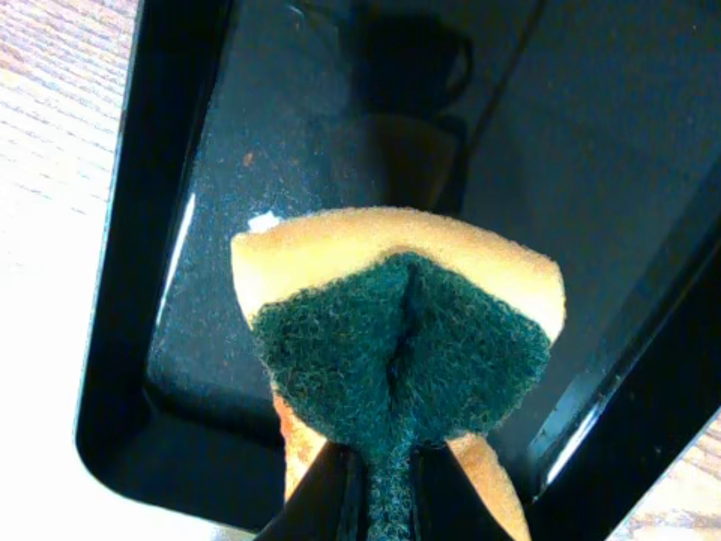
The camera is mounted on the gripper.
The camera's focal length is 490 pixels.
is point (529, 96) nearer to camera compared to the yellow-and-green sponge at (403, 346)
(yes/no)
No.
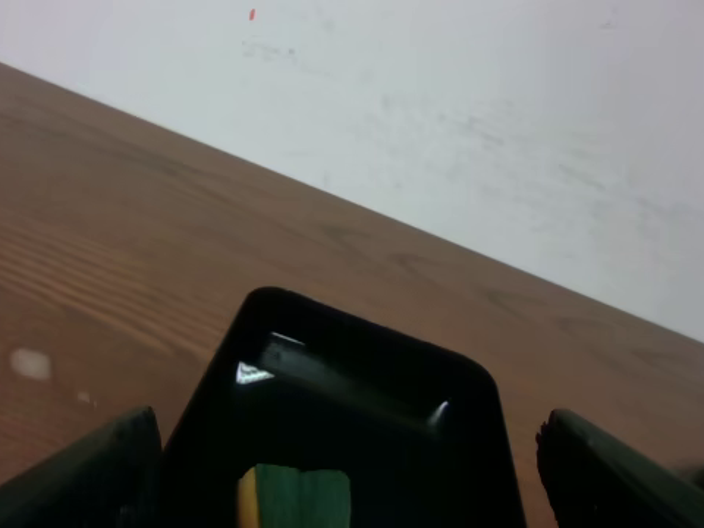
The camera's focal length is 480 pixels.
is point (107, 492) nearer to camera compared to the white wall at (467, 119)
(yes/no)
Yes.
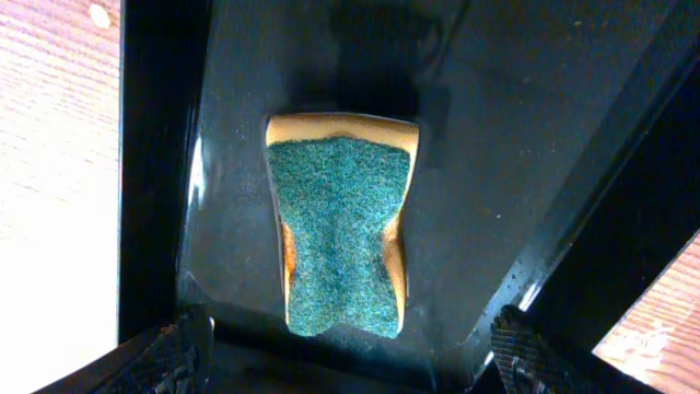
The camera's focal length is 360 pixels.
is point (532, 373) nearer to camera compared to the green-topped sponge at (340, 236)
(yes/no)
Yes.
